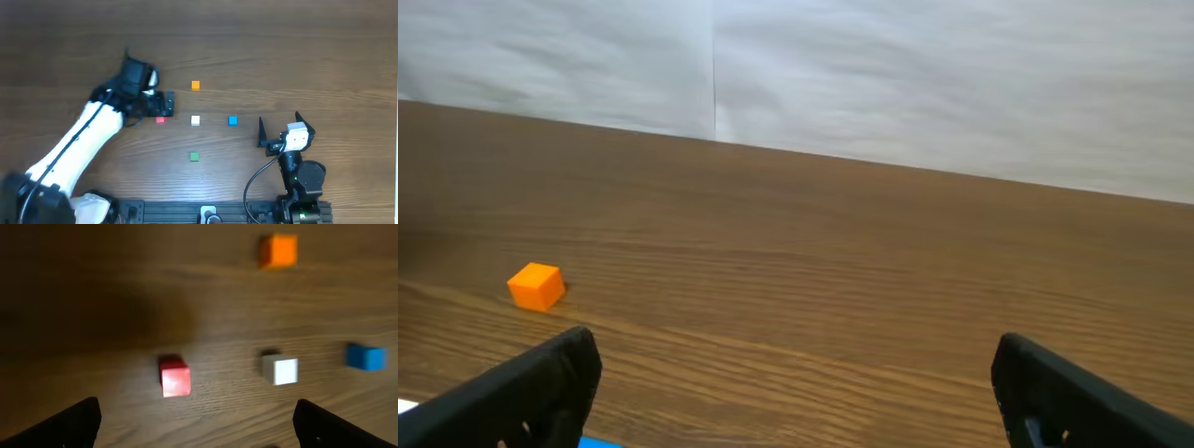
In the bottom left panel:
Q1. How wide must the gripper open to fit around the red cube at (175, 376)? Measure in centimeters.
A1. 2.6 cm

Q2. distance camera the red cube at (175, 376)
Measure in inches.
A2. 7.1 in

